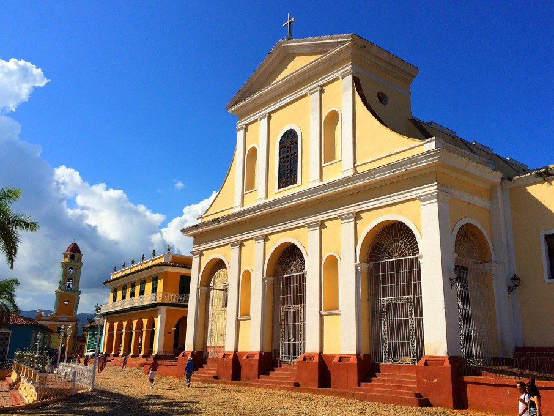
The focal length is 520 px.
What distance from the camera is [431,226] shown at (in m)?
12.7

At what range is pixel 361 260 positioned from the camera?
14484 millimetres

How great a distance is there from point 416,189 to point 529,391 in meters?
6.75

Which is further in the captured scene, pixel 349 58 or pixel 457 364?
pixel 349 58

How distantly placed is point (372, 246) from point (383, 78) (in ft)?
20.2

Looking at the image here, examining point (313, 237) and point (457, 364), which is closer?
point (457, 364)

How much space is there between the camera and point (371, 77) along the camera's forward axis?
17037 millimetres

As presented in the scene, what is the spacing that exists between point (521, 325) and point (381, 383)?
13.7 feet

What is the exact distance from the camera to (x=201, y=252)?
21.3m

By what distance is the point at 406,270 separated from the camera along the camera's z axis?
1390 cm

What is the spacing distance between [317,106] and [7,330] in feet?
107

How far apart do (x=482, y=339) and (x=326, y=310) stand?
4316 mm

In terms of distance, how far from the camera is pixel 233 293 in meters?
18.9

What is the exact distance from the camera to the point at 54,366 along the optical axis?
25800 millimetres

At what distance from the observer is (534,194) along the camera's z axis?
1407 centimetres

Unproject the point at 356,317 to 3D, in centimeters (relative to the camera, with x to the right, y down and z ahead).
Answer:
(219, 299, 1410)

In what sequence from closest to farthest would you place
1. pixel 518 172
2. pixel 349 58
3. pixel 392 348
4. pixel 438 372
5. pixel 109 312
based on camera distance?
pixel 438 372
pixel 392 348
pixel 349 58
pixel 518 172
pixel 109 312

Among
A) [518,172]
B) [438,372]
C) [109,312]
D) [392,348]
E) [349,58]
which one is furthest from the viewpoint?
[109,312]

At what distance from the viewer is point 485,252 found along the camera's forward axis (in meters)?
14.2

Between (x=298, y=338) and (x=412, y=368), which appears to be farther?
(x=298, y=338)

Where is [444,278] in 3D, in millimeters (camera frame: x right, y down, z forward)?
(3980, 1680, 12243)

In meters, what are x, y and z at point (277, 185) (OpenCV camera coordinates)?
(0.03, -0.82, 18.53)

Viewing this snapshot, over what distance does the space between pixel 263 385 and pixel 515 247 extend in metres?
8.42
